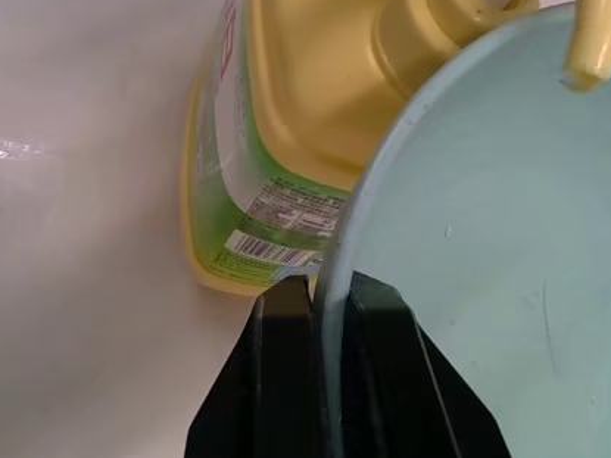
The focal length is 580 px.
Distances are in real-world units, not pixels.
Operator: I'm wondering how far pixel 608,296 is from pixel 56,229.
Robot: The 3D distance between pixel 56,229 and pixel 608,296 comes to 20.6 cm.
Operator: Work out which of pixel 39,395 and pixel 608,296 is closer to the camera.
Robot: Of pixel 608,296 and pixel 39,395, the one nearer the lens is pixel 608,296.
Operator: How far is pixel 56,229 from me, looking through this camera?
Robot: The range from the camera to pixel 56,229 is 24.2 cm.
